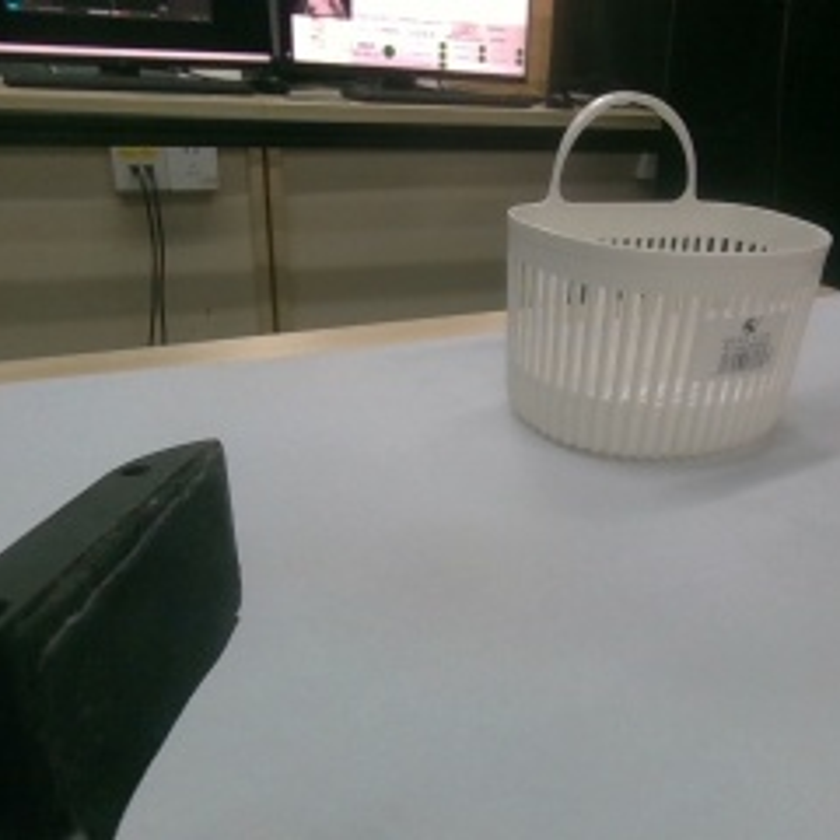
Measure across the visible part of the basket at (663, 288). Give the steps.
Real span: about 14.3 cm
Opposite edges: (507, 241), (803, 327)
Span in the image = sqrt((803 - 507)^2 + (327 - 241)^2) = 308 px
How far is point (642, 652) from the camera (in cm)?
24.4
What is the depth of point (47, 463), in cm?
32.6
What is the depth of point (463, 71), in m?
1.814
